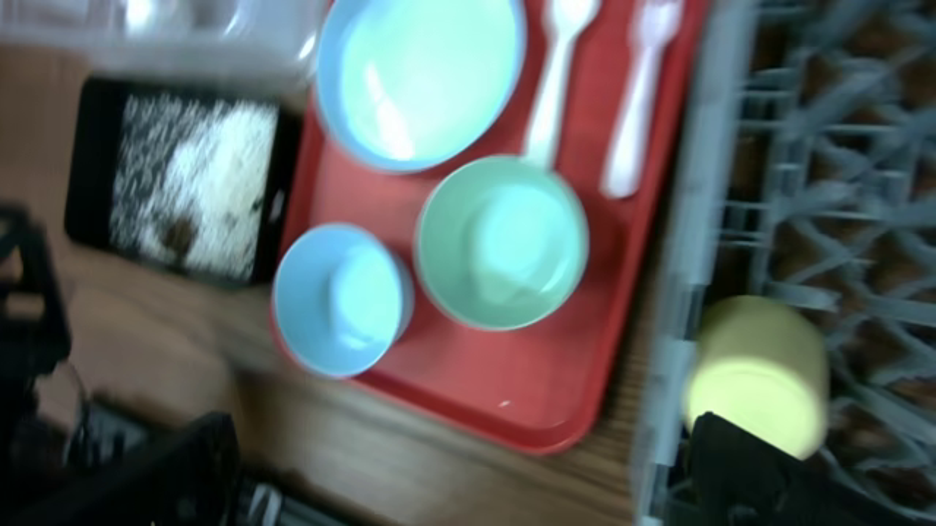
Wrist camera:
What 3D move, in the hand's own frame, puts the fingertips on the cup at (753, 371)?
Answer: 13.3 centimeters right / 6.5 centimeters down / 10.5 centimeters forward
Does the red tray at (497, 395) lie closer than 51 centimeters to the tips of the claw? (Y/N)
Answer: Y
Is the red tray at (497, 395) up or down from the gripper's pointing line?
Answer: down
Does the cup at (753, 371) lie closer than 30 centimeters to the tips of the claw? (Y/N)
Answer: Y
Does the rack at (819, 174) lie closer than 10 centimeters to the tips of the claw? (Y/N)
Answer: N
